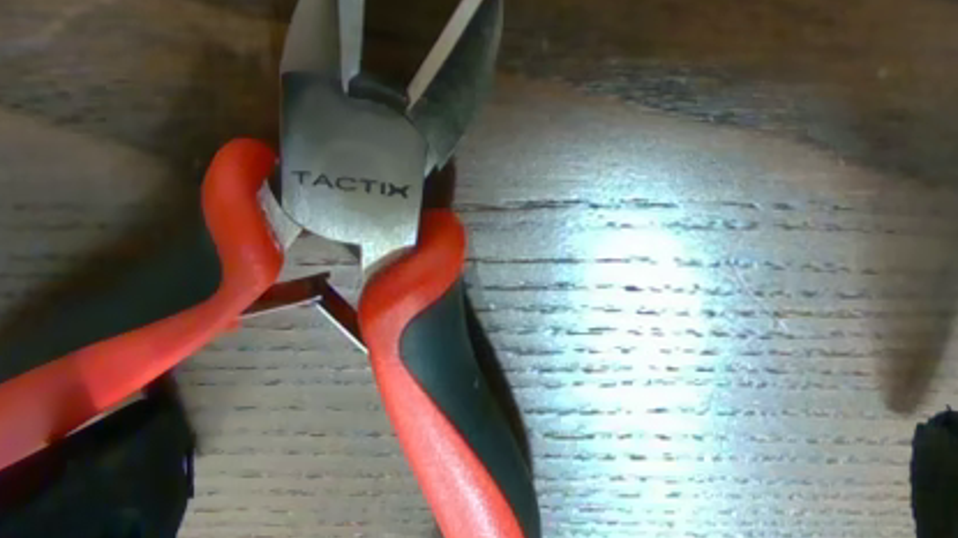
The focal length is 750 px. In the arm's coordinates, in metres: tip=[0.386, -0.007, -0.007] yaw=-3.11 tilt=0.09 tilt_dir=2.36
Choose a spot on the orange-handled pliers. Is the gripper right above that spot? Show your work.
Orange-handled pliers: pixel (370, 135)
Spot straight below the gripper: (546, 421)
Gap right in the image ≈ -0.017 m
Gap up in the image ≈ 0.047 m
Image right, in the arm's axes = (cos(yaw), sin(yaw)) = (cos(-3.11), sin(-3.11)) = (-1.000, -0.032)
Image up, in the arm's axes = (-sin(yaw), cos(yaw)) = (0.032, -1.000)
Move = gap right × image right + gap up × image up = -0.017 × (-1.000, -0.032) + 0.047 × (0.032, -1.000) = (0.019, -0.046) m
Target = tip + move = (0.386, -0.007) + (0.019, -0.046) = (0.405, -0.053) m
Distance to move = √(0.019² + (-0.046)²) = 0.050 m
Lined up (within 0.02 m)? 0.050 ≥ 0.02, so no
